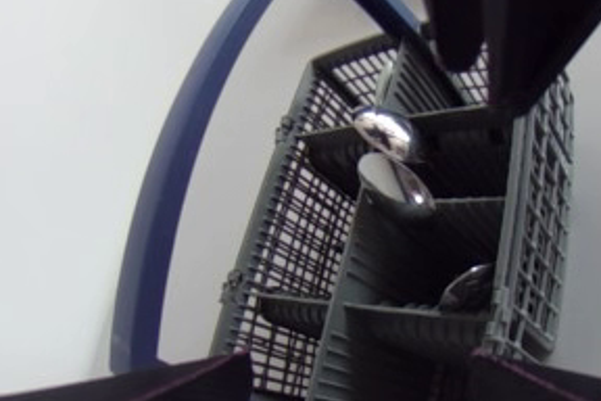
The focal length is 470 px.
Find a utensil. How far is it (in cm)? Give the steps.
Pixel: (401, 195)
Endpoints: (363, 156), (425, 218)
Span in the image = √((425 - 363)² + (218 - 156)²) = 88 px
Real span ≈ 4.1 cm
Distance from the camera = focal length × real span / span in the image = 470 × 4.1 / 88 = 21.9 cm
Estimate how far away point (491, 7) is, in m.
0.095
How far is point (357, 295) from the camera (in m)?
0.213
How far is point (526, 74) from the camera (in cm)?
10.0
